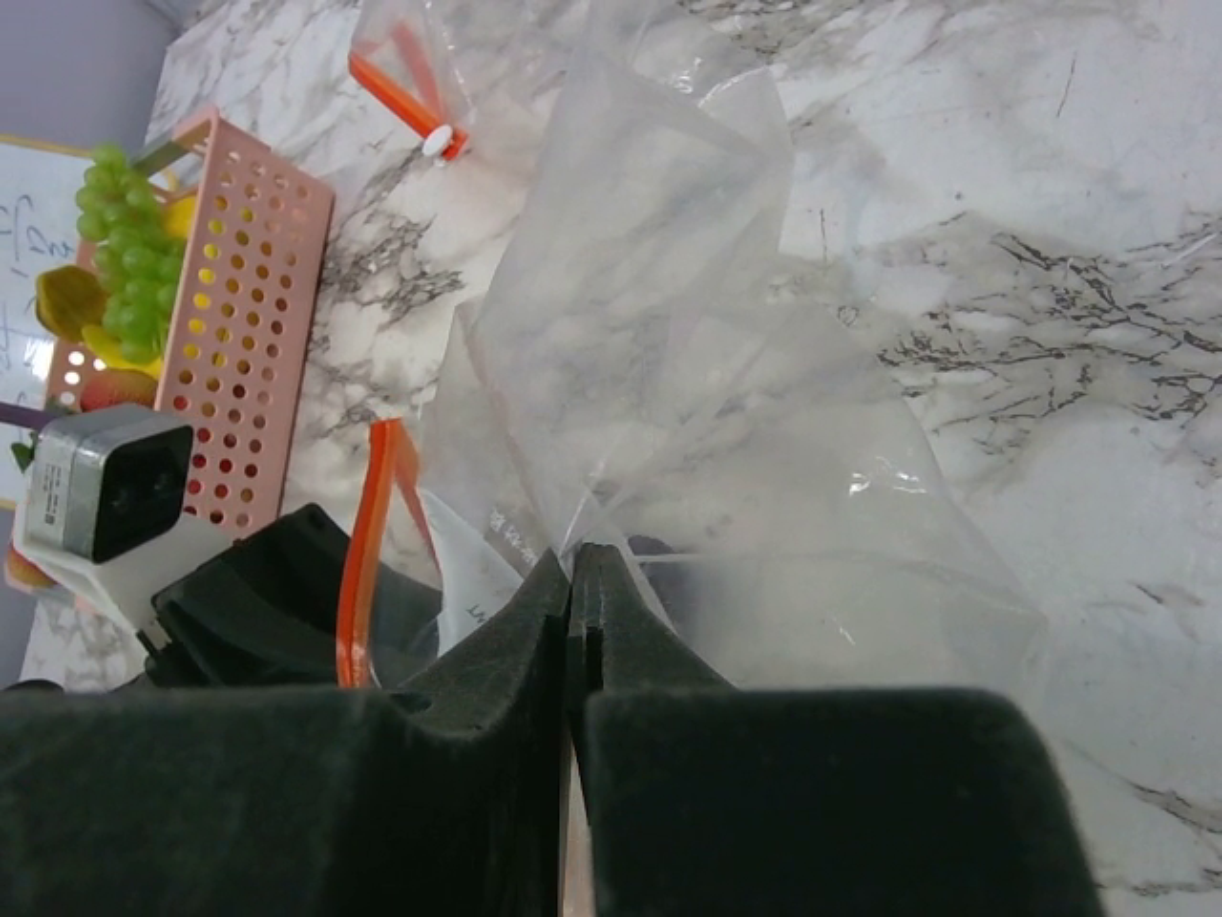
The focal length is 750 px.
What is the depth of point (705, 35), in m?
0.321
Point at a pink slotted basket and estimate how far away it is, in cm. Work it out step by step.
Pixel: (249, 285)
Edge pixels: (174, 312), (308, 332)
Apparent size = sqrt((308 - 174)**2 + (332 - 312)**2) = 135 px
True size ~ 8.1 cm
Distance = focal length * true size / apparent size = 750 * 8.1 / 135 = 45.0 cm
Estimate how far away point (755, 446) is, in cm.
26.4
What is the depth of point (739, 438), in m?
0.266
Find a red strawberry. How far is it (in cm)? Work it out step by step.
Pixel: (117, 386)
Edge pixels: (81, 392), (155, 385)
Apparent size = sqrt((155 - 81)**2 + (392 - 385)**2) = 74 px
True size ~ 4.1 cm
Distance = focal length * true size / apparent size = 750 * 4.1 / 74 = 41.6 cm
